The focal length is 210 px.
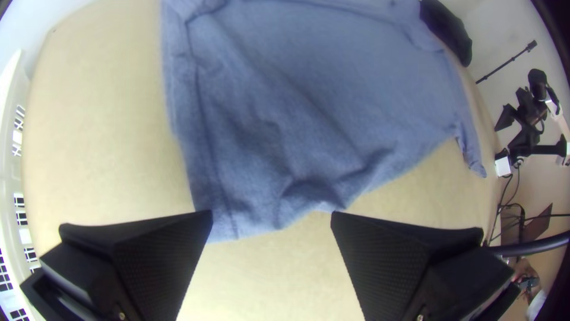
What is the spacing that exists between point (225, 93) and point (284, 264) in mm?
143

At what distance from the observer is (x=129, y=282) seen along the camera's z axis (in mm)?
40

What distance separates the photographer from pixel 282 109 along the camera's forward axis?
17.0 cm

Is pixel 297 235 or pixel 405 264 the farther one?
pixel 297 235

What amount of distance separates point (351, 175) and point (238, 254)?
0.11 m

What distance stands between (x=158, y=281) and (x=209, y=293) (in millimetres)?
84

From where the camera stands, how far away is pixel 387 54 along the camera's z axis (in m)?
0.25

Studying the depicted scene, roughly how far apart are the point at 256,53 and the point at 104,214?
0.20 m

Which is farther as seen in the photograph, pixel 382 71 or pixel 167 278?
pixel 382 71

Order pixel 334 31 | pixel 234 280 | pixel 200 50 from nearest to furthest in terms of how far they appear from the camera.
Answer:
1. pixel 234 280
2. pixel 200 50
3. pixel 334 31

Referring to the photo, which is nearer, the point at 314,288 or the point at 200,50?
the point at 314,288

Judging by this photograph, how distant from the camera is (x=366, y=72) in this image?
216 millimetres

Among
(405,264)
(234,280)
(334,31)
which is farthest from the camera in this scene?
(334,31)

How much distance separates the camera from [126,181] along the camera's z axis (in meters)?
0.13

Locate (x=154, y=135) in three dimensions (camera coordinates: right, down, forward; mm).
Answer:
(-90, -22, 140)

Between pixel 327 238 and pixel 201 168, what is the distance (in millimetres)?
112

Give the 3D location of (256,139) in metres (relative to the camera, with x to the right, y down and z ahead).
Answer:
(-0.010, -0.019, 0.155)

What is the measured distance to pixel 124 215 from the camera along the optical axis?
11.9 cm

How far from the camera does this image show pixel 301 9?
22.5 centimetres

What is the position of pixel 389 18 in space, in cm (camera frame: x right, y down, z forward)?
(26.1, -32.0, 30.5)

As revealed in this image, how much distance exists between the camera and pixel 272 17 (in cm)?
20.4

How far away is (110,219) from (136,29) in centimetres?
20.4

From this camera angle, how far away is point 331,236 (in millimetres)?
155
